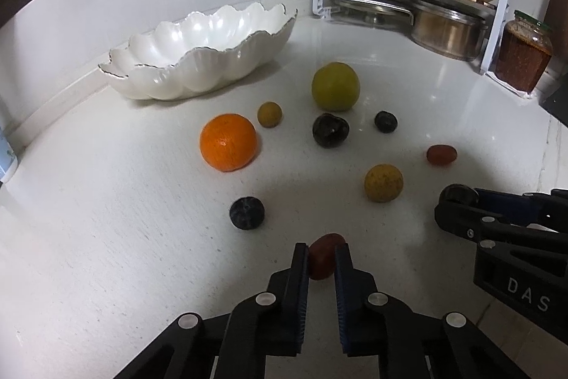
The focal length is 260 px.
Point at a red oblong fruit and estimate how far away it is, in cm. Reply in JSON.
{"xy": [323, 254], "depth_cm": 12.2}
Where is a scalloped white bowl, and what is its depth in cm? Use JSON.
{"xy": [200, 63], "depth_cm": 20.2}
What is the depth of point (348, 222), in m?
0.162
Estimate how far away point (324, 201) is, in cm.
17.3
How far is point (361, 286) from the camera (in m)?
0.087
